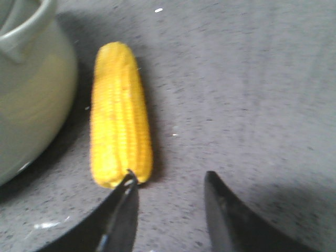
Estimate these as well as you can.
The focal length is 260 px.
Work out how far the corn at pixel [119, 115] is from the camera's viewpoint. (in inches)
8.7 in
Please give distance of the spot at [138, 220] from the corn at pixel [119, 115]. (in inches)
3.6 in
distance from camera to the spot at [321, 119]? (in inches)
9.3 in
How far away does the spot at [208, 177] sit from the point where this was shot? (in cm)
13.1 cm
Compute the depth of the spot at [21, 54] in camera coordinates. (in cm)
19.8 cm
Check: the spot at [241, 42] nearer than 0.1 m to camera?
no
